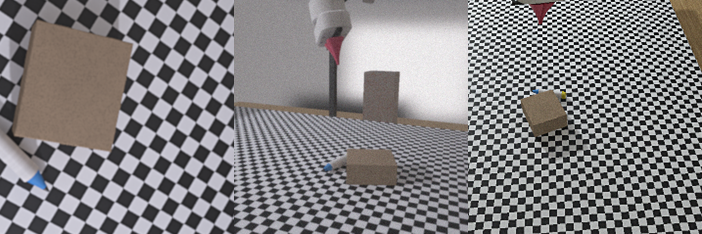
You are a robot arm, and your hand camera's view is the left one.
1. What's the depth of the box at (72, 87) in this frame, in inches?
The depth is 12.0 inches.
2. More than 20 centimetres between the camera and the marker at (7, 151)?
yes
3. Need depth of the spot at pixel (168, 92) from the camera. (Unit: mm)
Looks like 380 millimetres.
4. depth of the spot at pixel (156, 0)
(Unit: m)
The spot at pixel (156, 0) sits about 0.367 metres away.
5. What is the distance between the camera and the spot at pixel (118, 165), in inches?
Close to 14.6 inches.
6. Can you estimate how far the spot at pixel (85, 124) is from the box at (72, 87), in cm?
roughly 3.3 centimetres
